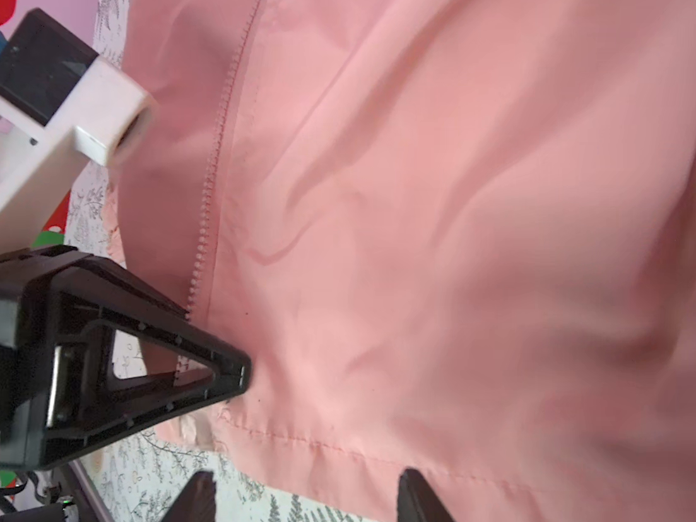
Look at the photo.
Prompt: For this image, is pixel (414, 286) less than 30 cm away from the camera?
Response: Yes

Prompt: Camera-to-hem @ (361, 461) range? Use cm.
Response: 16.4 cm

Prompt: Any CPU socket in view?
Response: No

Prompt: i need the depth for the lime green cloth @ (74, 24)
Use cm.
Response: Not visible

